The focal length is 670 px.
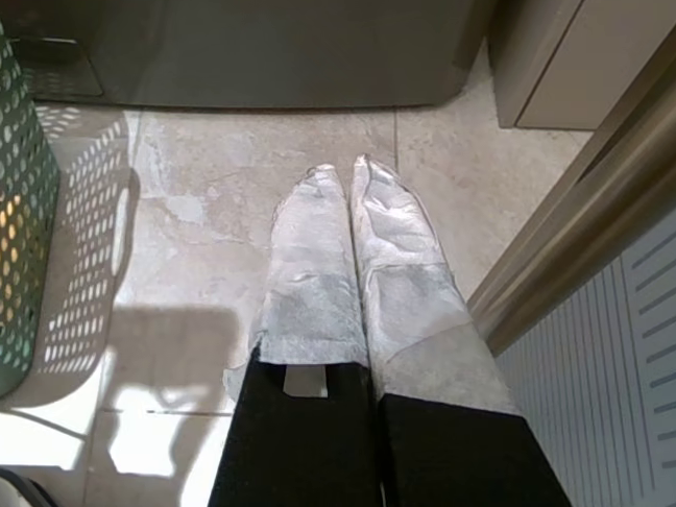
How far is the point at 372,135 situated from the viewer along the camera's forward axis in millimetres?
835

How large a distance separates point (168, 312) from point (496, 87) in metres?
0.489

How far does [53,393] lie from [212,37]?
425mm

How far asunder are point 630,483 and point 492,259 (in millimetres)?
451

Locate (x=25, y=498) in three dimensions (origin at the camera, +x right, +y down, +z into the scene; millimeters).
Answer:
(-229, 179, 485)

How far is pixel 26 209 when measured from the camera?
0.669 meters

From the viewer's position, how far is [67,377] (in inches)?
28.29

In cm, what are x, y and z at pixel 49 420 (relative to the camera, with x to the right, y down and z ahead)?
(-30.6, 17.8, 70.2)

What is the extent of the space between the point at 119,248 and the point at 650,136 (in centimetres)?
62.0

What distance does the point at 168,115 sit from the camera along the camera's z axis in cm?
83.5

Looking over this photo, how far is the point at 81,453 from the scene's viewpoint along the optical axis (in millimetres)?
693

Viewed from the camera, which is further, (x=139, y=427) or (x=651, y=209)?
(x=139, y=427)

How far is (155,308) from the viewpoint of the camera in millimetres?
750

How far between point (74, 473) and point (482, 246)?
50.7 centimetres

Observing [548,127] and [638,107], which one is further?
[548,127]

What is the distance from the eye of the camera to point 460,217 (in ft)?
2.629

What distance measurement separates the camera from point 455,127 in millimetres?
842

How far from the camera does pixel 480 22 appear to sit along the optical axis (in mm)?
737

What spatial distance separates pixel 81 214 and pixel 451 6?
1.584ft

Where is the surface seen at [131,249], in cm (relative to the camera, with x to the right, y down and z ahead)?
(-24.1, -0.4, 77.1)

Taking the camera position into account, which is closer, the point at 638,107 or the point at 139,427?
the point at 638,107
